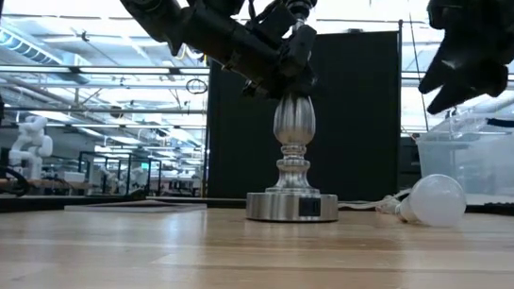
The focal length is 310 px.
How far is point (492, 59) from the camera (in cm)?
34.8
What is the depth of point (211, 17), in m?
0.365
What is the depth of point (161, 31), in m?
0.394
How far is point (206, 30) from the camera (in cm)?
36.5
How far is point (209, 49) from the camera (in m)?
0.380
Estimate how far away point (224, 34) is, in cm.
37.2
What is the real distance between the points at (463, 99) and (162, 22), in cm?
37.7
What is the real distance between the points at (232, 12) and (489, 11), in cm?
29.9
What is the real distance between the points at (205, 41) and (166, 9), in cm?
5.7
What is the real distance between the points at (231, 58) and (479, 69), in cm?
30.1
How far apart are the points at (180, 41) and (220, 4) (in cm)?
7.4
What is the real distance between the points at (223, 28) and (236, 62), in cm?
4.1
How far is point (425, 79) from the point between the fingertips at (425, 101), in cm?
3.6
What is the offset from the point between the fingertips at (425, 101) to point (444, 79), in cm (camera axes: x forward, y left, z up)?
-3.9, -0.3, 1.4
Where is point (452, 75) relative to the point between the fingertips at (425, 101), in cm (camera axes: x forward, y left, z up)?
-4.3, -0.9, 1.8
